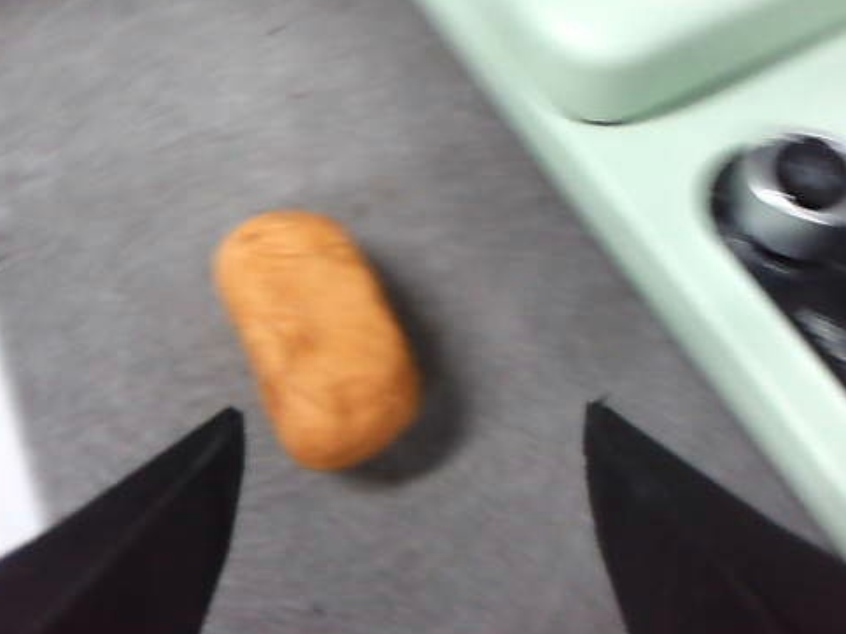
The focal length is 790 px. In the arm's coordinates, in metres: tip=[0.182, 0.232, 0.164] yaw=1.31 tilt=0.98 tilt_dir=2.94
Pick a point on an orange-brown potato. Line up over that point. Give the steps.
Orange-brown potato: pixel (324, 345)
Spot straight below the gripper: (449, 608)
Error right in the image ≈ -0.034 m
Error up in the image ≈ 0.062 m
Image right, in the arm's axes = (cos(yaw), sin(yaw)) = (cos(1.31), sin(1.31)) = (0.258, 0.966)
Image up, in the arm's axes = (-sin(yaw), cos(yaw)) = (-0.966, 0.258)
Move = error right × image right + error up × image up = -0.034 × (0.258, 0.966) + 0.062 × (-0.966, 0.258) = (-0.069, -0.017) m
Goal = tip + move = (0.182, 0.232) + (-0.069, -0.017) = (0.113, 0.215) m
Length of the move = √((-0.069)² + (-0.017)²) = 0.071 m
Lined up already (within 0.02 m)? 0.071 ≥ 0.02, so no
